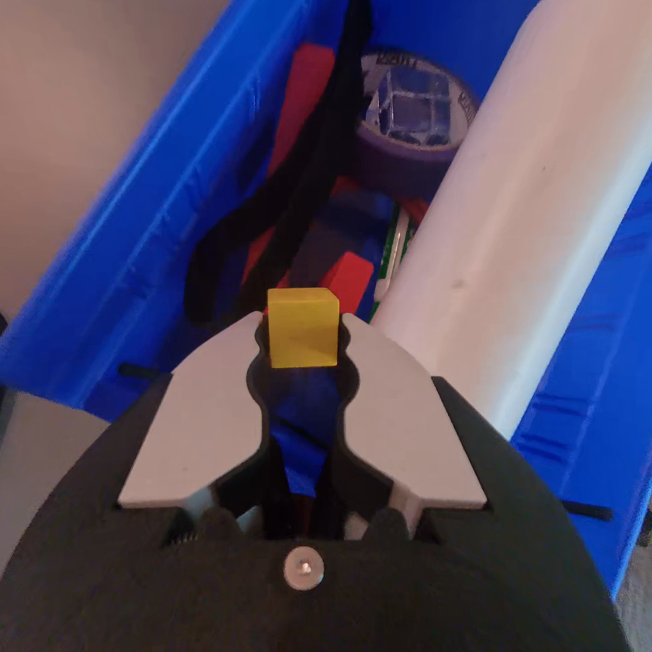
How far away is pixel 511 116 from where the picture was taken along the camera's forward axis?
0.462ft

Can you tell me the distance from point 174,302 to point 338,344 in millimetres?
95

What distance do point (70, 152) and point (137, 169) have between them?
0.139 meters

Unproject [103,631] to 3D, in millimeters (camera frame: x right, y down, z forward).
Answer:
(-29, 40, 40)

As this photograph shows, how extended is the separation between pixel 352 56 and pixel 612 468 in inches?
8.48

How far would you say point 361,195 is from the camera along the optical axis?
22.8 cm

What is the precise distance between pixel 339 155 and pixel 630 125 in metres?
0.108

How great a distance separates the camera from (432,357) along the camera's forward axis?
4.94 inches

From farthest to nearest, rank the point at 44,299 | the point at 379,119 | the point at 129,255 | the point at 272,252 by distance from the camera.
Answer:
the point at 379,119 → the point at 272,252 → the point at 129,255 → the point at 44,299

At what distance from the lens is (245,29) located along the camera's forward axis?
116 millimetres

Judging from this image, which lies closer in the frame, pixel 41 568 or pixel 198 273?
pixel 41 568

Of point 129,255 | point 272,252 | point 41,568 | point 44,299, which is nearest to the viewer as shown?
point 41,568

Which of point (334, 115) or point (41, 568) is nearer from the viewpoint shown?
point (41, 568)

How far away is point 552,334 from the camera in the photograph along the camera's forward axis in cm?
12.9

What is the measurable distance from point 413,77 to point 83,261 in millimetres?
213

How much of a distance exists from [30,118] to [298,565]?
26.2 centimetres

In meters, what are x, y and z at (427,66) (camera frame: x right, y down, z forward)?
(0.061, -0.157, 0.214)

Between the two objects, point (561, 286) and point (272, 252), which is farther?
point (272, 252)

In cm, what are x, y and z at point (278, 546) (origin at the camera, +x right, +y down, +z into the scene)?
(-0.8, 3.5, 5.1)

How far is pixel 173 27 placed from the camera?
210 mm

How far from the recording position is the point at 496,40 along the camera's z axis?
21.0 centimetres

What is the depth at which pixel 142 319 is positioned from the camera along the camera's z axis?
14.5 cm

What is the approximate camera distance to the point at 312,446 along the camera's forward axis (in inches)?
6.92
